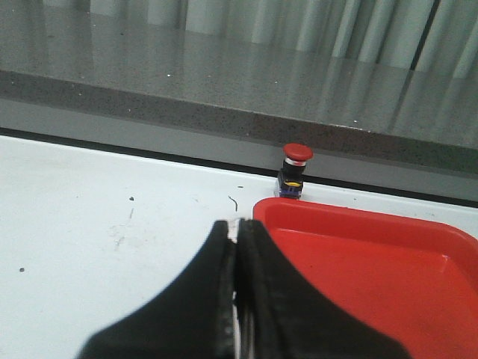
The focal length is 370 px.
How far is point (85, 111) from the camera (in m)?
0.523
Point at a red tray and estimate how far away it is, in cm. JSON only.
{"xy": [402, 273], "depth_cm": 39.8}
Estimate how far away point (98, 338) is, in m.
0.057
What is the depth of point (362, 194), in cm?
55.9
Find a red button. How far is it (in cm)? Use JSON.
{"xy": [297, 152], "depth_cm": 45.9}
